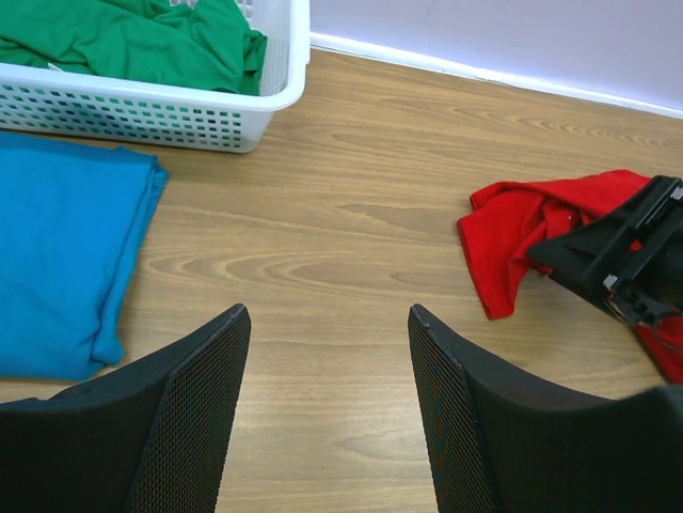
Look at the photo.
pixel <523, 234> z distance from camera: 42.9 centimeters
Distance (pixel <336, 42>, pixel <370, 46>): 4.7 centimeters
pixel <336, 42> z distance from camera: 53.7 centimeters
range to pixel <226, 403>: 12.0 centimeters
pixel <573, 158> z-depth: 53.8 centimeters
